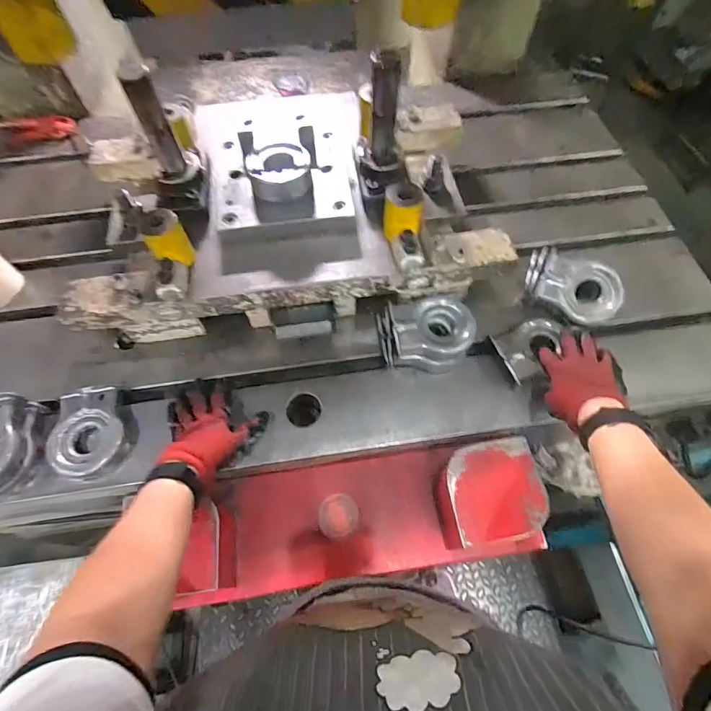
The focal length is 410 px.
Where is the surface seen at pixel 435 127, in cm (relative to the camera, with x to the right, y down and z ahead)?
(14.7, -42.2, 74.9)

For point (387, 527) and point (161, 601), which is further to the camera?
point (387, 527)

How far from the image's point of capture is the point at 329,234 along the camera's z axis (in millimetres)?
598

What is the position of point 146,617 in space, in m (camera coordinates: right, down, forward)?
(-0.166, 0.208, 0.321)

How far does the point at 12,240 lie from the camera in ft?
2.441

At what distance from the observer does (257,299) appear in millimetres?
587

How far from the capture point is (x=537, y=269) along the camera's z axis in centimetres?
64.6

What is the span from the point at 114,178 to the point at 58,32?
1.463ft

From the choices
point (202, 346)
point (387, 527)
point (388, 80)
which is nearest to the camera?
point (388, 80)

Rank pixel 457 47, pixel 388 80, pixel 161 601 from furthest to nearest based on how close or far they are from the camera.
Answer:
pixel 457 47 → pixel 388 80 → pixel 161 601

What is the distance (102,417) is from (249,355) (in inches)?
8.61

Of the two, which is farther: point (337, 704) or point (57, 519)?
point (57, 519)

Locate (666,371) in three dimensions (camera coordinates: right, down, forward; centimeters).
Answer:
(52.9, 2.8, 68.9)

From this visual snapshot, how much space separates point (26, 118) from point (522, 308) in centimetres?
111.2

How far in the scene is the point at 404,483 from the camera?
59.9 cm

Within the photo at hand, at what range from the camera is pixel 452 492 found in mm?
516

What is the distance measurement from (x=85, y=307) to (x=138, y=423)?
0.180 meters

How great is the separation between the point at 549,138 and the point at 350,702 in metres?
0.931

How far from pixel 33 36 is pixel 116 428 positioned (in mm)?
437

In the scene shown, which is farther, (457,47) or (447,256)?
(457,47)

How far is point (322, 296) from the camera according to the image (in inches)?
23.40

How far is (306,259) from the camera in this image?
1.959 feet

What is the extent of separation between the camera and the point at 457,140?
76.1 centimetres
